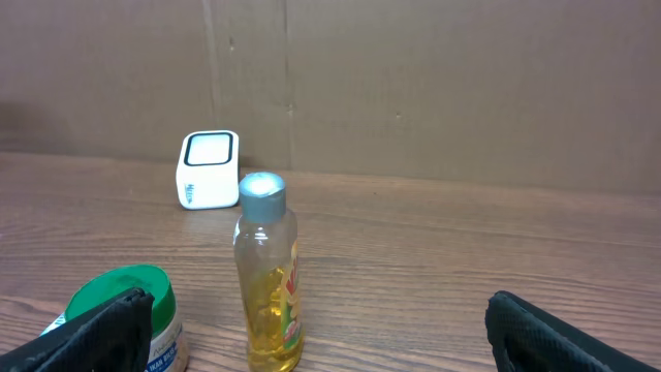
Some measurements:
Input: Nearest to the fingers out of the green-lidded jar at (146, 277) and the yellow bottle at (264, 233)? Answer in JSON.
Output: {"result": "yellow bottle"}
